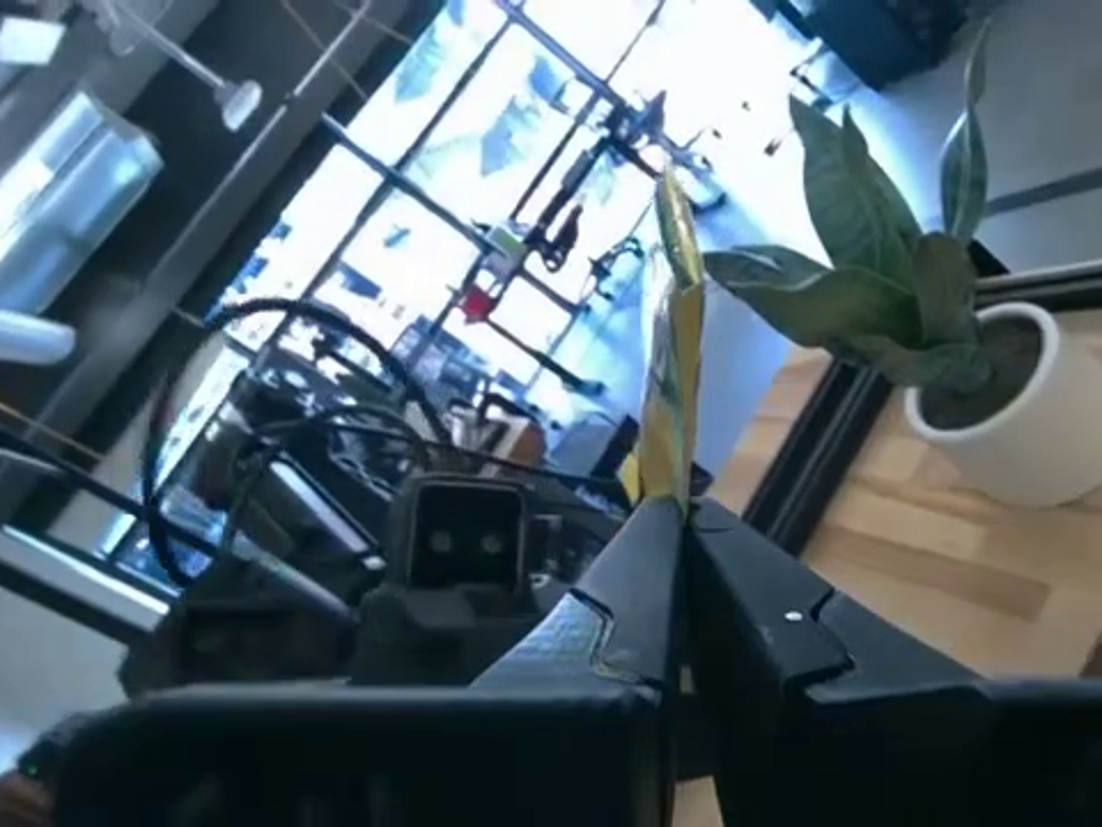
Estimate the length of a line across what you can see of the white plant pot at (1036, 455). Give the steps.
Real size ≈ 9.3 cm
Edges: (964, 478), (1085, 349)
Size in pixels = √((1085 - 964)² + (478 - 349)²) = 177 px
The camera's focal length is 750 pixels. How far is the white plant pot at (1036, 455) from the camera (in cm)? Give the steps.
Distance from the camera = focal length · real size / size in pixels = 750 · 9.3 / 177 = 39.4 cm
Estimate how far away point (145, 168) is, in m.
3.529
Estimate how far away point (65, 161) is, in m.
3.214
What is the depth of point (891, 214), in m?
0.384
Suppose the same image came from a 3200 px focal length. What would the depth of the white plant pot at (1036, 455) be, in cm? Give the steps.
Distance from the camera = focal length · real size / size in pixels = 3200 · 9.3 / 177 = 168.1 cm
